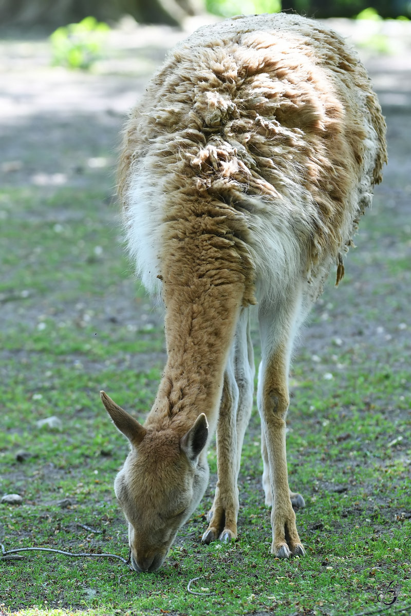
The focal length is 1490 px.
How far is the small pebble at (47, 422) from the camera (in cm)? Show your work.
Edges: (36, 422), (62, 424)
Real size: about 22.5 cm
Apparent size = sqrt((62 - 36)^2 + (424 - 422)^2) = 26 px
Distance from the camera = focal length * real size / apparent size = 1490 * 22.5 / 26 = 1289.4 cm
